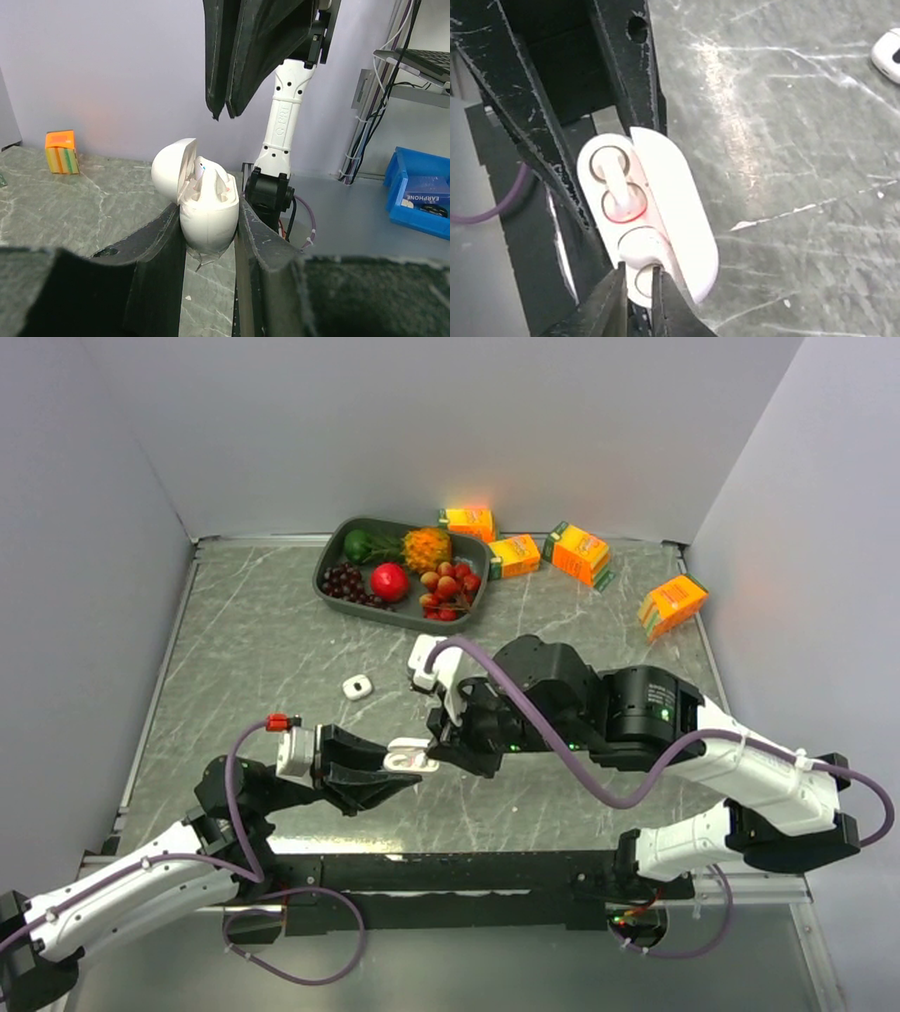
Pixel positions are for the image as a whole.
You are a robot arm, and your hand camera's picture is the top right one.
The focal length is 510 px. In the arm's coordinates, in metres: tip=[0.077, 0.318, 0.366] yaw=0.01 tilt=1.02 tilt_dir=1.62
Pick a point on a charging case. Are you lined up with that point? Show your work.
Charging case: at (666, 209)
Where the gripper would land, going straight down: (649, 283)
Gap right in the image ≈ 0.007 m
Gap up in the image ≈ 0.026 m
Image right, in the arm's axes = (cos(yaw), sin(yaw)) = (cos(0.01), sin(0.01)) = (1.000, 0.010)
Image up, in the arm's axes = (-sin(yaw), cos(yaw)) = (-0.010, 1.000)
Move = gap right × image right + gap up × image up = 0.007 × (1.000, 0.010) + 0.026 × (-0.010, 1.000) = (0.007, 0.026) m
New position = tip + move = (0.077, 0.318) + (0.007, 0.026) = (0.084, 0.344) m
Distance to move = √(0.007² + 0.026²) = 0.027 m
Lined up (within 0.02 m)? 0.027 ≥ 0.02, so no
